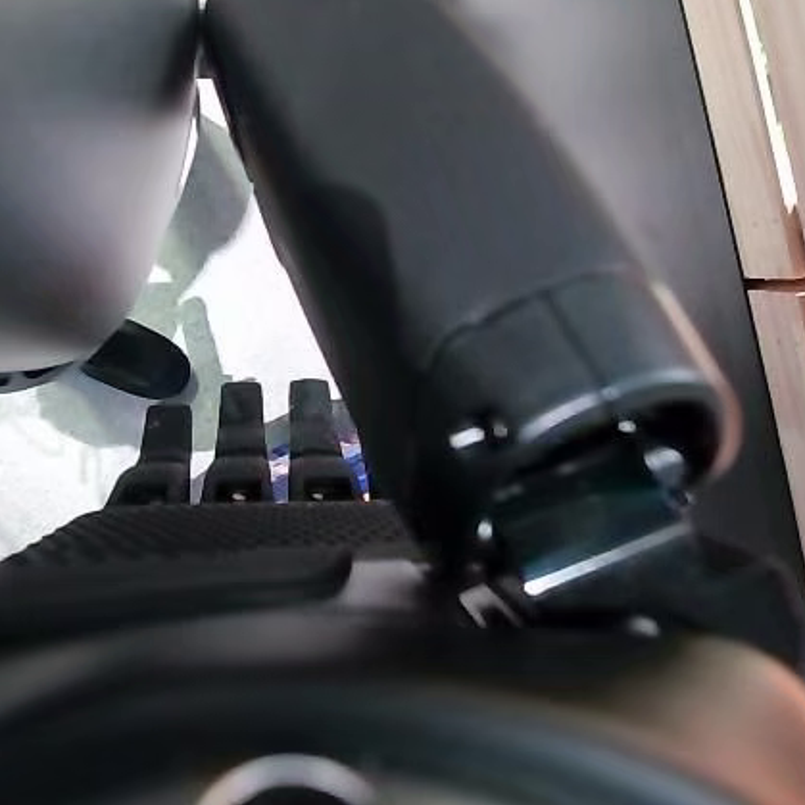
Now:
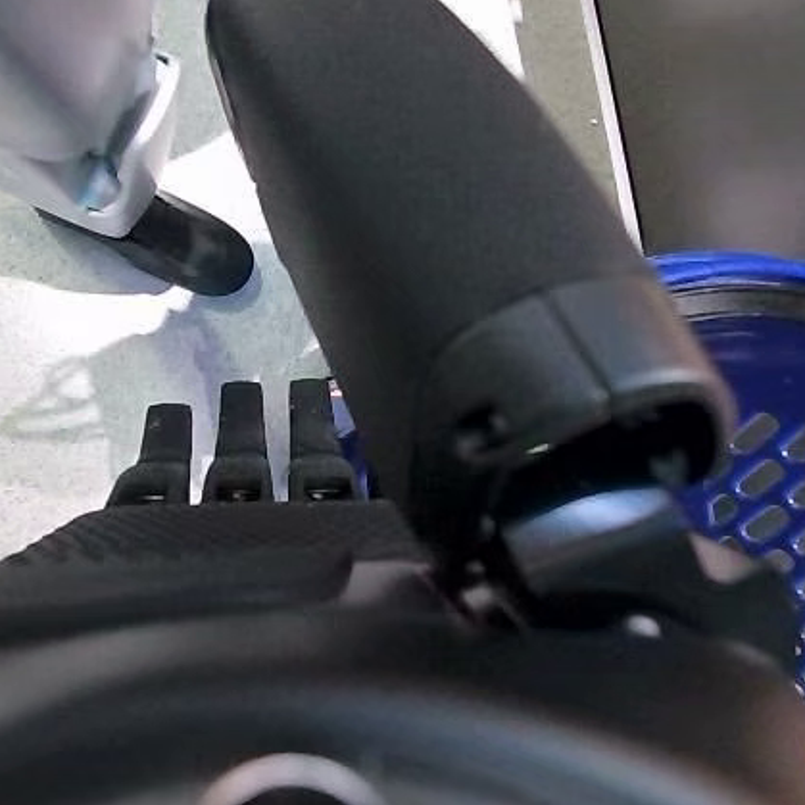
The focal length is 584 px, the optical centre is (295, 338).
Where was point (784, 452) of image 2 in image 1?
hidden
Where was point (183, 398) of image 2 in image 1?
hidden
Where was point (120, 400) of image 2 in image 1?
[80, 501]
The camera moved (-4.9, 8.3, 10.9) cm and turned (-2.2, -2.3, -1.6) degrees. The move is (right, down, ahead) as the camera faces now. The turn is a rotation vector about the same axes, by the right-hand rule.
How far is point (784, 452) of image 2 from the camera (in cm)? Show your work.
Same point in image 1: hidden, so can't triangulate
Estimated depth ≈ 31.1 cm
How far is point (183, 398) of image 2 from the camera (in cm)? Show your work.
Same point in image 1: hidden, so can't triangulate
Estimated depth ≈ 50.3 cm
